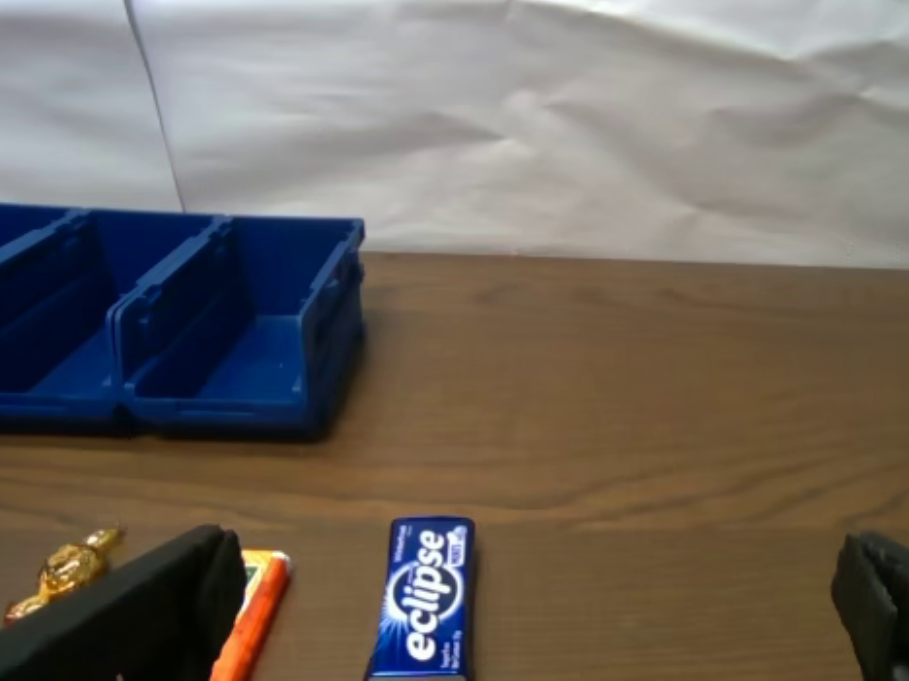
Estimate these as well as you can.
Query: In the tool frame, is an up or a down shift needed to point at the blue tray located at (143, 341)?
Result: To aim directly at the blue tray located at (143, 341), the end effector must shift, in its own frame, down.
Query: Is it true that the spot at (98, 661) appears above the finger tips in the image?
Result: No.
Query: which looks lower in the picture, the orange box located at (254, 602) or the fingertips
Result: In the picture, the orange box located at (254, 602) appears lower than the fingertips.
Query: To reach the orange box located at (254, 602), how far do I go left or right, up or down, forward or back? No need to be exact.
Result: I'd say 4 cm left, 0 cm down and 1 cm back.
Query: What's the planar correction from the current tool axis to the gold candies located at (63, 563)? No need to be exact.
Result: The in-plane displacement from the gripper axis to the gold candies located at (63, 563) amounts to 21 cm left and 14 cm down.
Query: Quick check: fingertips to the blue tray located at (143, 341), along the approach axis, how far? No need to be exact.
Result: 23 cm along the approach axis.
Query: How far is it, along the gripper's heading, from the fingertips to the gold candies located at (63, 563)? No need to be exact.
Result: The gold candies located at (63, 563) are 12 cm ahead.
